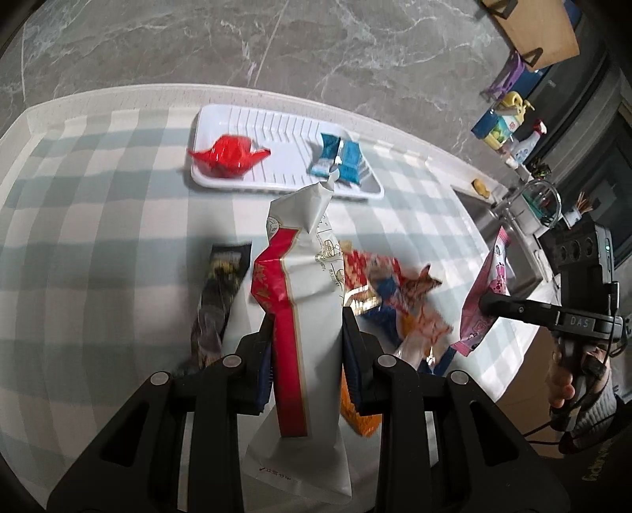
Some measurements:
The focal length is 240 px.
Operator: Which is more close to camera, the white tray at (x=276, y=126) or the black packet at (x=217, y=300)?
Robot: Pretty sure it's the black packet.
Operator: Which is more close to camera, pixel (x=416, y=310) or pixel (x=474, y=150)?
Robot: Pretty sure it's pixel (x=416, y=310).
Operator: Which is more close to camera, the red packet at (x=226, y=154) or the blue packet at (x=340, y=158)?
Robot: Pretty sure it's the red packet.
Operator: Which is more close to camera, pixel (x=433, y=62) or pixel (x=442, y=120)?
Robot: Pretty sure it's pixel (x=433, y=62).
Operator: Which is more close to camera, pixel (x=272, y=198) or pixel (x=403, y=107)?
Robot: Pretty sure it's pixel (x=272, y=198).
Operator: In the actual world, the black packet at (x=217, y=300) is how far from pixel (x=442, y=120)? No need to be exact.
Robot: Just about 77 centimeters.
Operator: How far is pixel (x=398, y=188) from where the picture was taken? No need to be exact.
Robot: Estimated at 53 centimeters.
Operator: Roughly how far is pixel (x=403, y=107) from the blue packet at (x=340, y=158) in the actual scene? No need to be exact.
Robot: The distance is about 32 centimeters.
